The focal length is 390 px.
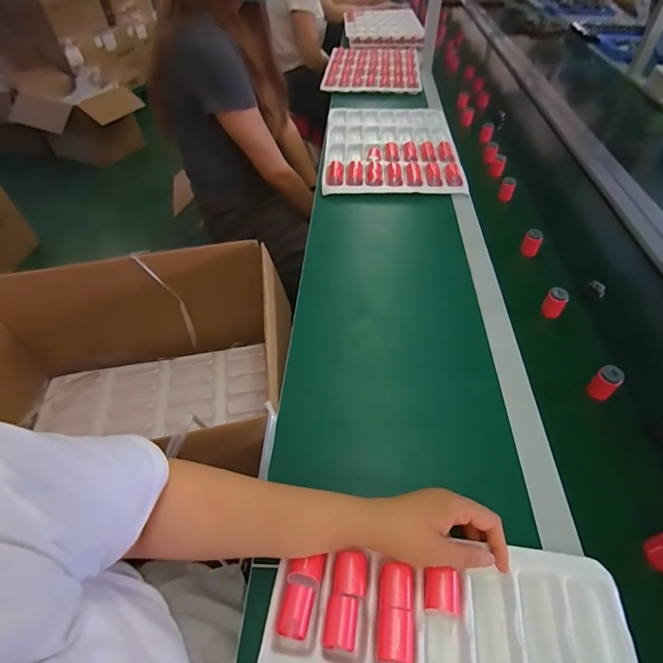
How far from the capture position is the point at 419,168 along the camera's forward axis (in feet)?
2.915

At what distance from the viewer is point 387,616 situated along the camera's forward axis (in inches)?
13.49

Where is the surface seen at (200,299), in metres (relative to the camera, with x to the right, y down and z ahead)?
(-0.273, -0.065, 0.833)

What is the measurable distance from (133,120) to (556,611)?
2.785 m

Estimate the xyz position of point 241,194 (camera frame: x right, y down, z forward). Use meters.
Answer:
(-0.217, -0.332, 0.970)

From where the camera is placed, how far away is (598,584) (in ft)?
1.156

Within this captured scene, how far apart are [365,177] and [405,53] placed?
859 mm

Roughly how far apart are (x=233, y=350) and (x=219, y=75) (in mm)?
573

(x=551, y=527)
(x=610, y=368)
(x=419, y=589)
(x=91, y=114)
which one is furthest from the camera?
(x=91, y=114)

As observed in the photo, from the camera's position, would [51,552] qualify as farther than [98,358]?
No

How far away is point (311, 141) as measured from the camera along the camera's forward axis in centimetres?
174.8

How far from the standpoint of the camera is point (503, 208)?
88.1 cm

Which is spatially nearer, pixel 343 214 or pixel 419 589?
pixel 419 589

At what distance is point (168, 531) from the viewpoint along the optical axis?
0.344 metres

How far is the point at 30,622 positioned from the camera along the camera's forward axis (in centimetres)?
17.5

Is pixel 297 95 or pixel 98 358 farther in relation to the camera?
pixel 297 95

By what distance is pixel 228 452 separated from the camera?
1.545 ft

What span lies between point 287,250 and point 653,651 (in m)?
1.264

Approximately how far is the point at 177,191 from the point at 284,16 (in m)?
0.787

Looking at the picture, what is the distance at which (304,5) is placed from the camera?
1.531m

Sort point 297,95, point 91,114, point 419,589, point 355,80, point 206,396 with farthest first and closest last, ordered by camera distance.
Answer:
point 91,114 > point 297,95 > point 355,80 > point 206,396 > point 419,589

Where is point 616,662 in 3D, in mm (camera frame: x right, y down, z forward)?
(245, 284, 321)

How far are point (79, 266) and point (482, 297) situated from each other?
26.64 inches
